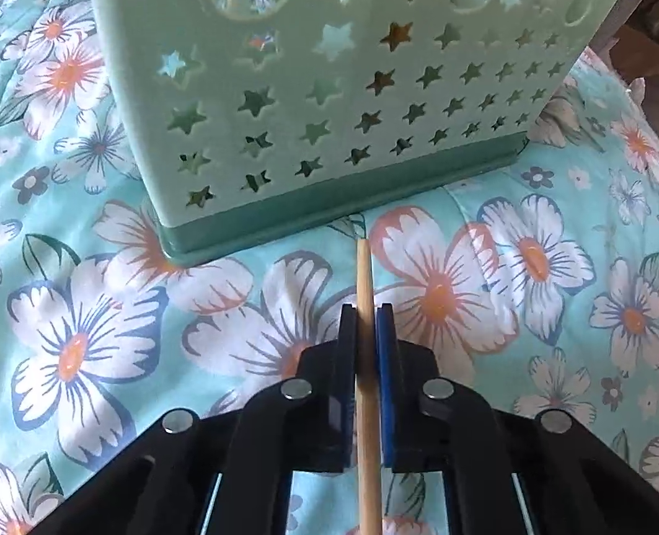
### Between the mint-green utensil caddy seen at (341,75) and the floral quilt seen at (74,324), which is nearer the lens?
mint-green utensil caddy

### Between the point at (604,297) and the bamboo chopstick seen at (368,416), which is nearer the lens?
bamboo chopstick seen at (368,416)

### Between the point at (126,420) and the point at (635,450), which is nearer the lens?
point at (126,420)

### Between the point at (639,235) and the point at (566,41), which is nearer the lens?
point at (566,41)

